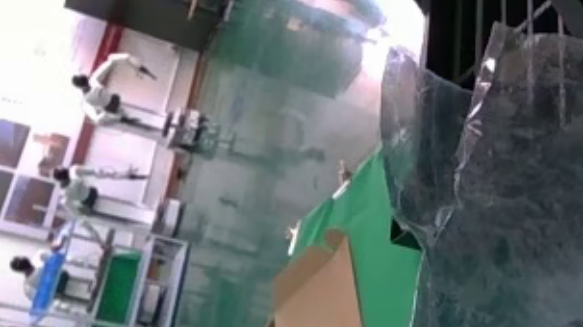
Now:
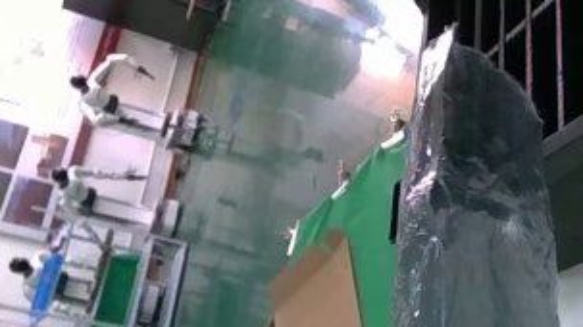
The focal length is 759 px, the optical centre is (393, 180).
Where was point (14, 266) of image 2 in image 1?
[15, 265]
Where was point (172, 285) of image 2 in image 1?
[172, 285]
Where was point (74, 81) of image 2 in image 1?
[75, 80]
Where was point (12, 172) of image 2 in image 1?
[13, 171]
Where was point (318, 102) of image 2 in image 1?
[319, 103]
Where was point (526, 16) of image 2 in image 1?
[527, 16]
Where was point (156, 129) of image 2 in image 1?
[158, 129]
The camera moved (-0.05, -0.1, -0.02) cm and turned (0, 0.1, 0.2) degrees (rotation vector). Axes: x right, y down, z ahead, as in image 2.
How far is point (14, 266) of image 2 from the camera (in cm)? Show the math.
Same point in image 1: (15, 265)
Lens distortion: small
Without the rotation = (15, 265) rotated by (0, -0.1, -0.2) degrees = (14, 266)
Disparity in x = 14 − 14 = 0 px, too small to triangulate
Depth by eye ≈ 650.4 cm
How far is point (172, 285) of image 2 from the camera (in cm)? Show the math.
Same point in image 1: (172, 285)
Lens distortion: small
Without the rotation = (172, 285) rotated by (0, -0.1, -0.2) degrees = (171, 286)
Disparity in x = 171 − 172 = -1 px, too small to triangulate
Depth by eye ≈ 659.0 cm
